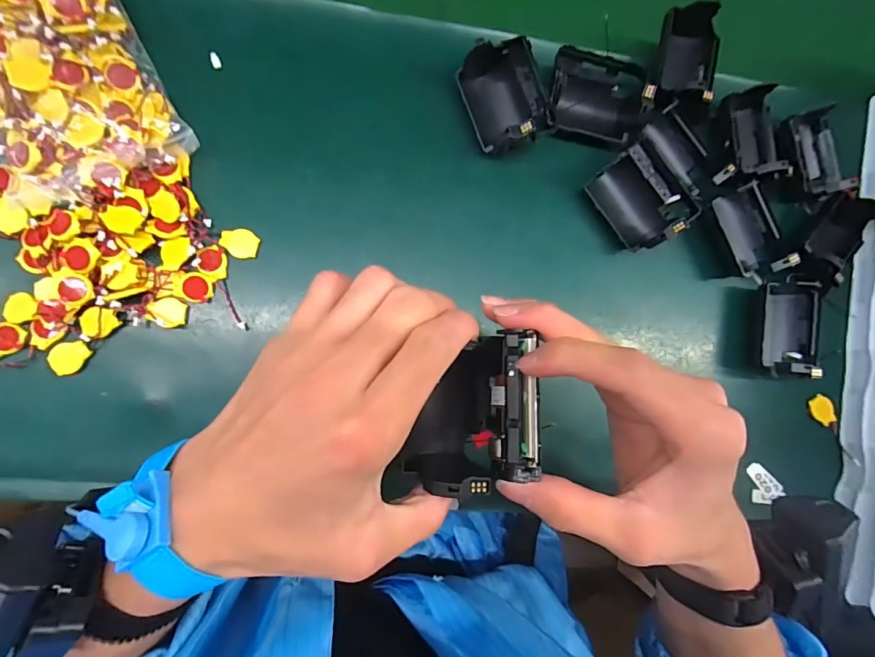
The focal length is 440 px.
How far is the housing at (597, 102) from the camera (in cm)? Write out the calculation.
Edges: (597, 53), (598, 141)
Real size ≈ 6.6 cm
Apparent size = √((598 − 597)² + (141 − 53)²) = 88 px
Depth = focal length × real size ÷ apparent size = 440 × 6.6 ÷ 88 = 33.0 cm
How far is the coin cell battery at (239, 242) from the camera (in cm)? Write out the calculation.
Edges: (217, 242), (261, 242)
Real size ≈ 3.0 cm
Apparent size = 261 − 217 = 44 px
Depth = focal length × real size ÷ apparent size = 440 × 3.0 ÷ 44 = 30.0 cm
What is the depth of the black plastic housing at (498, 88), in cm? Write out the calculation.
Edges: (484, 40), (518, 149)
Real size ≈ 8.3 cm
Apparent size = √((518 − 484)² + (149 − 40)²) = 114 px
Depth = focal length × real size ÷ apparent size = 440 × 8.3 ÷ 114 = 32.0 cm
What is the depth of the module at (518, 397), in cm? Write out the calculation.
Edges: (515, 330), (515, 482)
Real size ≈ 7.1 cm
Apparent size = 482 − 330 = 152 px
Depth = focal length × real size ÷ apparent size = 440 × 7.1 ÷ 152 = 20.6 cm
